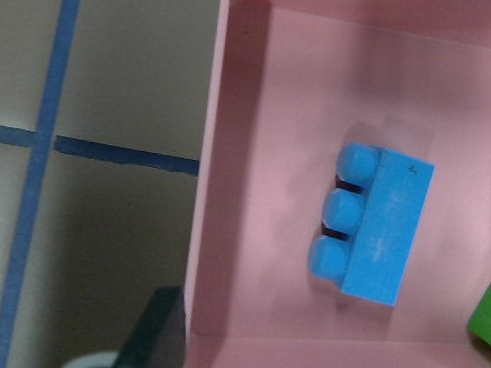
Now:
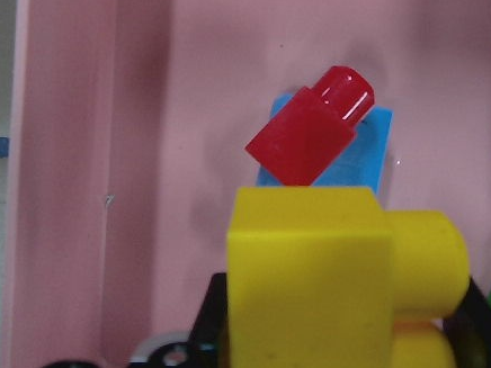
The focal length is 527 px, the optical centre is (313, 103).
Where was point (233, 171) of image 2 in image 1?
[302, 190]
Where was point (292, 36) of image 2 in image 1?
[356, 88]
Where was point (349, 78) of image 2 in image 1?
moved
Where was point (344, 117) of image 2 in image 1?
moved
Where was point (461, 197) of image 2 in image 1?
[468, 222]
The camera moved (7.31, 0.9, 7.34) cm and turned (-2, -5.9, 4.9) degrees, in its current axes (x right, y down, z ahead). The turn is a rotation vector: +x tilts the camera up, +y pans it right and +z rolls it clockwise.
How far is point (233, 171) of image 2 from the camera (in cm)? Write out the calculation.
Match in image 1: (302, 190)
Lens distortion: small
With the camera's turn undone = (302, 190) rotated by (2, 5.9, -4.9) degrees = (363, 170)
Disparity in x = 363 - 233 = 130 px
Pixels from centre = 363 - 313 = 50 px
Depth = (focal length * move right - pixels from centre * move ahead) / disparity = (527 * 7.31 - 50 * 7.34) / 130 = (3852.37 - 367) / 130 = 3485.37 / 130 = 26.8 cm
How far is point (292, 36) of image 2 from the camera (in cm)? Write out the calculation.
Match in image 1: (356, 88)
Lens distortion: small
With the camera's turn undone = (356, 88) rotated by (2, 5.9, -4.9) degrees = (409, 63)
Disparity in x = 409 - 292 = 117 px
Pixels from centre = 409 - 313 = 96 px
Depth = (focal length * move right - pixels from centre * move ahead) / disparity = (527 * 7.31 - 96 * 7.34) / 117 = (3852.37 - 704.64) / 117 = 3147.73 / 117 = 26.9 cm
